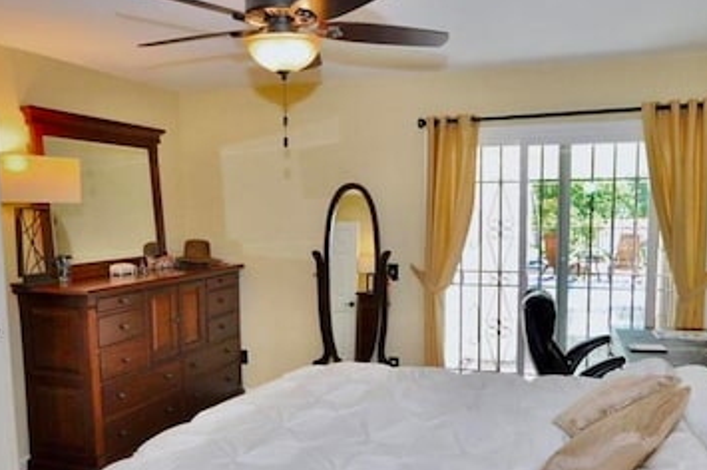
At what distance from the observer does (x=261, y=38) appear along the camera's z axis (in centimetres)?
236

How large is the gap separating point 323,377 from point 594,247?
91.5 inches

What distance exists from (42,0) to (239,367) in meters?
3.05

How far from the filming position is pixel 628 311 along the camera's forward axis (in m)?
3.99

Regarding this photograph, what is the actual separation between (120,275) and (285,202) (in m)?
1.39

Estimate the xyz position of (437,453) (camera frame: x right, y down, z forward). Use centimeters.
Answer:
(30, 77, 196)

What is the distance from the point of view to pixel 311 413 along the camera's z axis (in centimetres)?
238

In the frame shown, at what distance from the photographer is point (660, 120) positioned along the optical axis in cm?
375

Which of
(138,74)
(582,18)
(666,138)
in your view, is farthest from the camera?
(138,74)

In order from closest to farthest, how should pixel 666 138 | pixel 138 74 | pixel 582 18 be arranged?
pixel 582 18
pixel 666 138
pixel 138 74

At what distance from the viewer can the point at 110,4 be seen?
3.09m

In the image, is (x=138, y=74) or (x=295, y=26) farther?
(x=138, y=74)

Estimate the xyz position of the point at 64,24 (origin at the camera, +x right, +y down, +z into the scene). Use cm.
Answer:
(-156, -114, 340)

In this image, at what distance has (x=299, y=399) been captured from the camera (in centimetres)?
255

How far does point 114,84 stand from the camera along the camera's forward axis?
15.0 feet

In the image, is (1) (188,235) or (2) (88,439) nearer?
(2) (88,439)

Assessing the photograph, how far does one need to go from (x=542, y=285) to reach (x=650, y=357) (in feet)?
4.41

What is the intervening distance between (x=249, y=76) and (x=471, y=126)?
1.72 m

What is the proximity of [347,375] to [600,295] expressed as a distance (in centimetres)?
219

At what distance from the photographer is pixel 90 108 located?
4.38 m

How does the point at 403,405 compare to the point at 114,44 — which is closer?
the point at 403,405

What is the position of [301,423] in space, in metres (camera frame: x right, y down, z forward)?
(-0.20, 0.75, 2.27)

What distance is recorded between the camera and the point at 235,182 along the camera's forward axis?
5.06 metres
